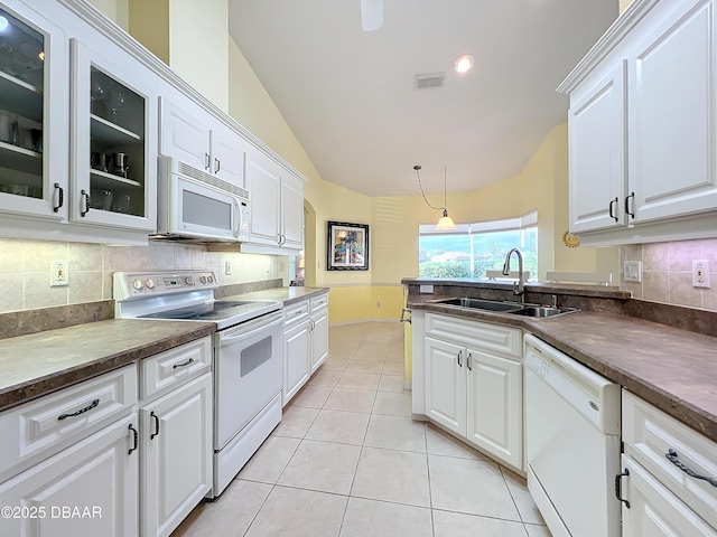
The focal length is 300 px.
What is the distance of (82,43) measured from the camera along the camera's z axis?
120cm

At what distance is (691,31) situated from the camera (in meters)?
1.00

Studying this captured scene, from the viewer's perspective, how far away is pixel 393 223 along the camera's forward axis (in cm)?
636

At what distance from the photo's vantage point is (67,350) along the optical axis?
1.04 m

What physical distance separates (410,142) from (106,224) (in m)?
3.93

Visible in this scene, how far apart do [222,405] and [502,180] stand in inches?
216

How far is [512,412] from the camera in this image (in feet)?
5.47

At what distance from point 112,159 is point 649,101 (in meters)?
2.31

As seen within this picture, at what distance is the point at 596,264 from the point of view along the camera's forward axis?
3492 millimetres

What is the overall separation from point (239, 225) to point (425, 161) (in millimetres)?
3587

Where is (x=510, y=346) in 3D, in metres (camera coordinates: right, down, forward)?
(0.84, 0.43, 1.67)

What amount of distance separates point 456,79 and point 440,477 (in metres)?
3.61

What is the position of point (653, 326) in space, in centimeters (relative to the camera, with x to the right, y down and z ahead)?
(139, 27, 143)

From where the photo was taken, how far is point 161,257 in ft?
6.62

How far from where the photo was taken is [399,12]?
2611 mm

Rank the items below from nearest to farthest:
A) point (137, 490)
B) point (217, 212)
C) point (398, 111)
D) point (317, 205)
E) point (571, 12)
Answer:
1. point (137, 490)
2. point (217, 212)
3. point (571, 12)
4. point (398, 111)
5. point (317, 205)

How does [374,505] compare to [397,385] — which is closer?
[374,505]

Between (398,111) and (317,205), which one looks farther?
(317,205)

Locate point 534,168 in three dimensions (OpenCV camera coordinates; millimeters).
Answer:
(2572, -1462, 4414)

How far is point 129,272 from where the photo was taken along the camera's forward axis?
1.70m

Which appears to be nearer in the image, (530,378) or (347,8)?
(530,378)

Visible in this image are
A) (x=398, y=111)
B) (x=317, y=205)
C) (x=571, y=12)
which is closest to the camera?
(x=571, y=12)

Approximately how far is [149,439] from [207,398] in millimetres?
341
